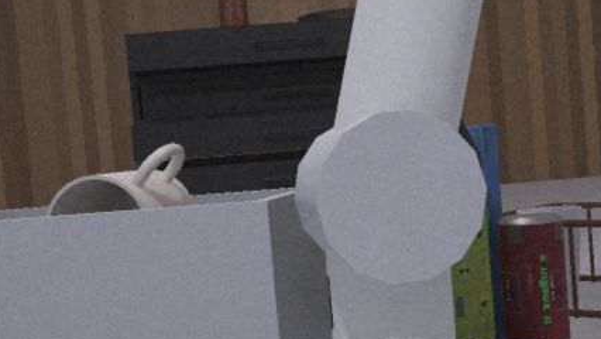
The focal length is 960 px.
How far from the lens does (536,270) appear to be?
745 mm

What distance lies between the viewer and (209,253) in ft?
2.174

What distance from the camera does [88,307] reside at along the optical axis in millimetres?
681

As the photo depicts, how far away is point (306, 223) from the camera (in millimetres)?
636

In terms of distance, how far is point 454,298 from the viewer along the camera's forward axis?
0.721 m

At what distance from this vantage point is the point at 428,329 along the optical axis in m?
0.581

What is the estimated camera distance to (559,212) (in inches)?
41.51

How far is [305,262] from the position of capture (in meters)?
0.762

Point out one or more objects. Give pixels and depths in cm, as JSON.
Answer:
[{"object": "can", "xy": [536, 287], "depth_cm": 74.5}]
